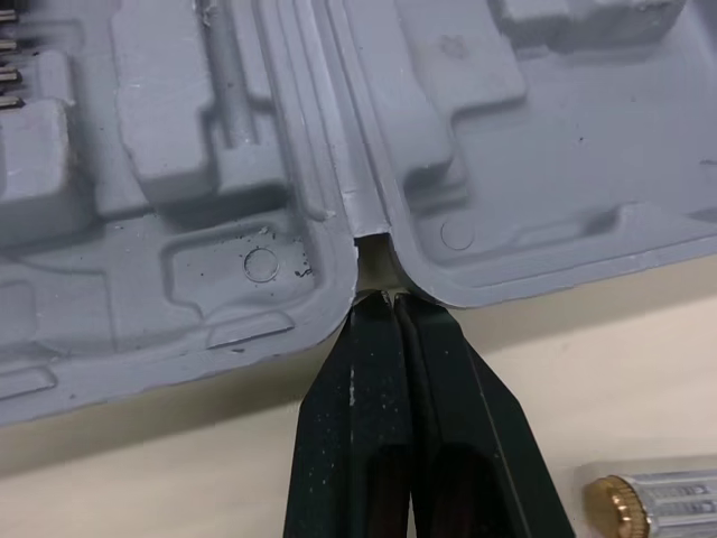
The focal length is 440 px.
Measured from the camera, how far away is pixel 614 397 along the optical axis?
0.108 metres

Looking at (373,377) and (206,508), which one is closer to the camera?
(373,377)

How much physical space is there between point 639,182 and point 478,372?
8.6 cm

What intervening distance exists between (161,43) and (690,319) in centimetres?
14.8

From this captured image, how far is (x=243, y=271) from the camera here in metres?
0.101

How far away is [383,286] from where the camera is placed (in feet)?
0.335

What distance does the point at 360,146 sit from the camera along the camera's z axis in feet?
0.306

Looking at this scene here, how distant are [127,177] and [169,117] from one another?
0.020 meters

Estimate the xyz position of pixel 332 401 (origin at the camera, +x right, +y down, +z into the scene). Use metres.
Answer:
(-0.004, 0.019, 0.064)

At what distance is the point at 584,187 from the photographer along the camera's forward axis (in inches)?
4.61

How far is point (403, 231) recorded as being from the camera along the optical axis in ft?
0.284

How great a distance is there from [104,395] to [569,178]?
12.0 cm

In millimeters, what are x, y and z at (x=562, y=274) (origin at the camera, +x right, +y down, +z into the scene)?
(41, 1, 88)

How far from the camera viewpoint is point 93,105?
0.105 m

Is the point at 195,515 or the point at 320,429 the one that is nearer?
the point at 320,429

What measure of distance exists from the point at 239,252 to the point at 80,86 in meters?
0.058

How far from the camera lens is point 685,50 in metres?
0.134

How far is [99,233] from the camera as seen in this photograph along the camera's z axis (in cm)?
10.1

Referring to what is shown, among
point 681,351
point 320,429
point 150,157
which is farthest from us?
point 681,351

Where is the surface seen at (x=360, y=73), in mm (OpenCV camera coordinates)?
(0, -44, 98)

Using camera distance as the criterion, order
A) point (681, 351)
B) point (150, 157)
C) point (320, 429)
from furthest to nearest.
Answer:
point (681, 351) → point (150, 157) → point (320, 429)

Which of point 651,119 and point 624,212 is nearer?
point 624,212
